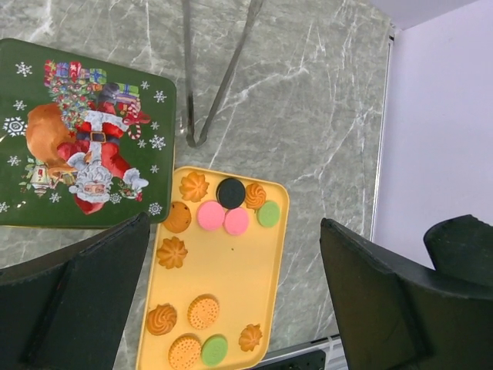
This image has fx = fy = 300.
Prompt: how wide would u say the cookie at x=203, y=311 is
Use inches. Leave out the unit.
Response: 1.9

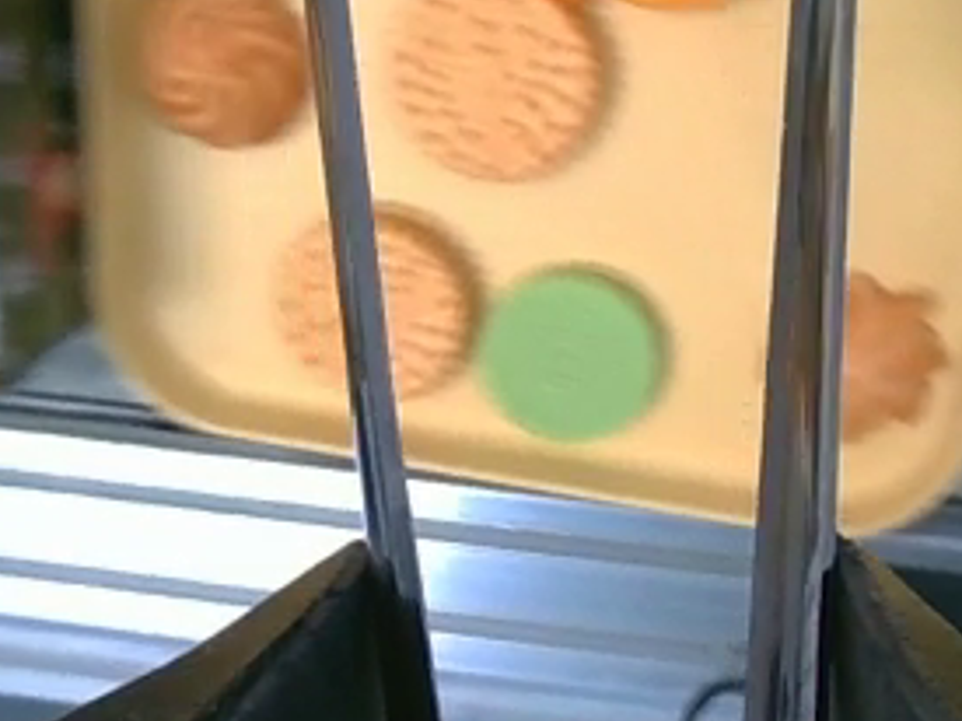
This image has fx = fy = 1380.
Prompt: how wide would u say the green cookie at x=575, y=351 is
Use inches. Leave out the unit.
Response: 1.8

